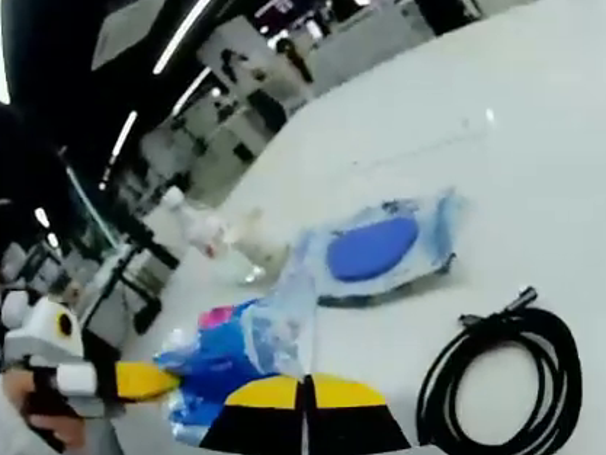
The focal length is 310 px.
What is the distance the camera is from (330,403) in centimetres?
8.4

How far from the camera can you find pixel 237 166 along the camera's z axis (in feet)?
15.683

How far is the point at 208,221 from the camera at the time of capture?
410 millimetres

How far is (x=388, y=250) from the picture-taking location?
28.7cm

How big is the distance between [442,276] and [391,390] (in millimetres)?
103

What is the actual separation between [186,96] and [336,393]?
5.276 m

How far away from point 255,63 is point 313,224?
329.9cm

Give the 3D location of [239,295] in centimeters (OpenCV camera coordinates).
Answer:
(-9.6, 10.2, 44.7)

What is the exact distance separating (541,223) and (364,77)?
84.2cm

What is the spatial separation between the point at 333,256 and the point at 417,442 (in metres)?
0.219

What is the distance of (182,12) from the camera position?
3307mm

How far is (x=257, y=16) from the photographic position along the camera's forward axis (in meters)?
3.100

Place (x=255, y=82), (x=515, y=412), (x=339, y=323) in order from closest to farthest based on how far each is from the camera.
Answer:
(x=515, y=412)
(x=339, y=323)
(x=255, y=82)

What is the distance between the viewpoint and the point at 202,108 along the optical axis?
448.2cm

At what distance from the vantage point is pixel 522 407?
0.124 meters

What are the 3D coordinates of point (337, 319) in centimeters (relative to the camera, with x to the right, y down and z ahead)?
(3.4, 8.8, 28.5)

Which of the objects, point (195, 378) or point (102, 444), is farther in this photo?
point (102, 444)

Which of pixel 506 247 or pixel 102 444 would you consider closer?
pixel 506 247

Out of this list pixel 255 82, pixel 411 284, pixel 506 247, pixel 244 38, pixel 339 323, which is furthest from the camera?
pixel 244 38

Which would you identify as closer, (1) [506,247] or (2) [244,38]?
(1) [506,247]

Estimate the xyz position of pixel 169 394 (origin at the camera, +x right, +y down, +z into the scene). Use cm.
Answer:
(-9.8, 12.3, 18.6)

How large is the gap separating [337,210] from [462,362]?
0.294 metres

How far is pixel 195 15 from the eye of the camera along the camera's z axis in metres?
3.420
